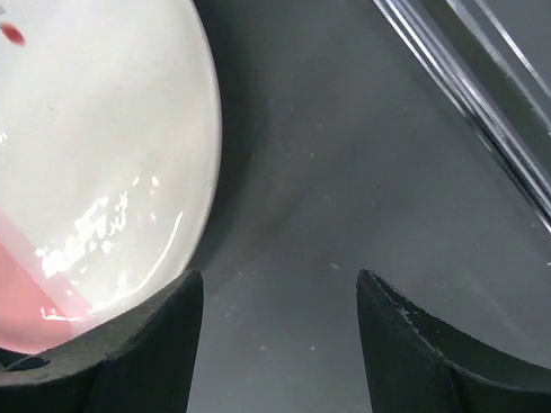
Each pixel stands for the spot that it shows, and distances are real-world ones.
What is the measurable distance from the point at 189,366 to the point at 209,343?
0.281 ft

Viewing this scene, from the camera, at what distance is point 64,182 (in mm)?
212

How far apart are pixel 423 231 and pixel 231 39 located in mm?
121

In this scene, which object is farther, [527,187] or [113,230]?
[113,230]

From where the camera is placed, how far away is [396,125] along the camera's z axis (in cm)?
19.1

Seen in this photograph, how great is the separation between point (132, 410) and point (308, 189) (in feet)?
0.436

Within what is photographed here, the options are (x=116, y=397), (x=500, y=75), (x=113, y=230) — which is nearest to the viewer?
(x=116, y=397)

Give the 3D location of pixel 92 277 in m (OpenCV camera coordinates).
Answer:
(-0.087, 0.034, 0.212)

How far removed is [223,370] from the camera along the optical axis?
0.211 meters

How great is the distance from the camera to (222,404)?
0.212m

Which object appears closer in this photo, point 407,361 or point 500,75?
point 407,361

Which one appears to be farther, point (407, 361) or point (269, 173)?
point (269, 173)

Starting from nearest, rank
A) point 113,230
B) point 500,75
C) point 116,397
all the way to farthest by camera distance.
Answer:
point 116,397 → point 500,75 → point 113,230

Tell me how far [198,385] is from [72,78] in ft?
0.516

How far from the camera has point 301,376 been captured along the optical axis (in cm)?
20.4

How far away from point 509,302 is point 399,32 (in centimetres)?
12.6

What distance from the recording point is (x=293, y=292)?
0.203 m

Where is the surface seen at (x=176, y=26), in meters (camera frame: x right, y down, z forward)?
(-0.042, -0.076, 0.190)

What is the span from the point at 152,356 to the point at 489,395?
0.067 m

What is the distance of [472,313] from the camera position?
189 millimetres

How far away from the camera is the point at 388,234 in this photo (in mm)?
194

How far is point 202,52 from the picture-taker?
0.614 feet

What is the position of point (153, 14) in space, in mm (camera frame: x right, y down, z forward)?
(-52, -83, 193)
